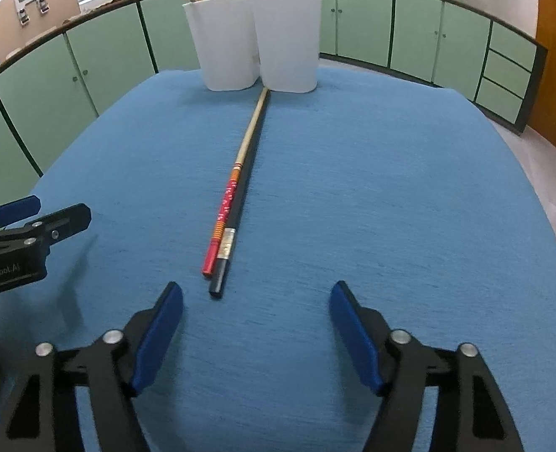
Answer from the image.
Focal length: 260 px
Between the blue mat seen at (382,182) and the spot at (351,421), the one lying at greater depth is the blue mat seen at (382,182).
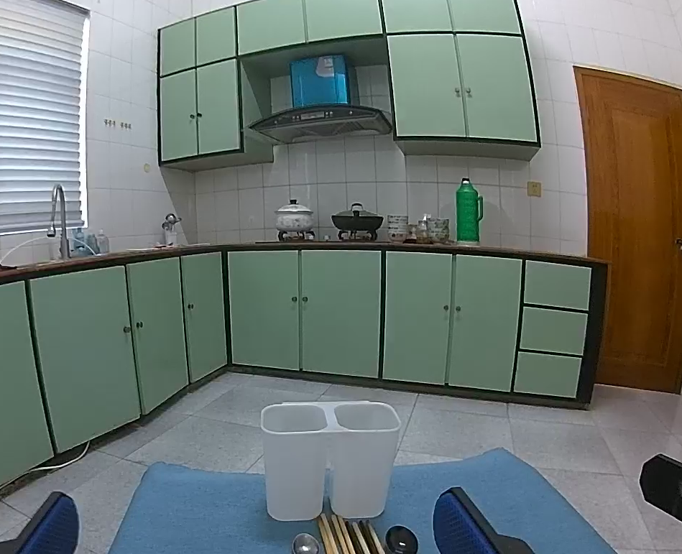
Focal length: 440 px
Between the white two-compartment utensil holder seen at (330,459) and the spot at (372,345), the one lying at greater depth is the spot at (372,345).
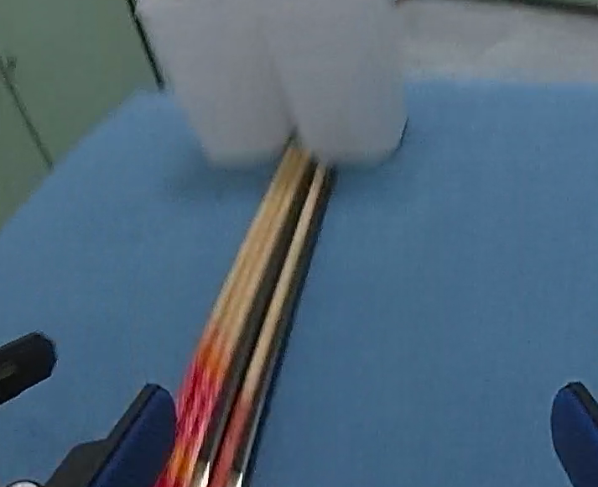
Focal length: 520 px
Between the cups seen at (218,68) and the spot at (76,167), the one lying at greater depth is the spot at (76,167).
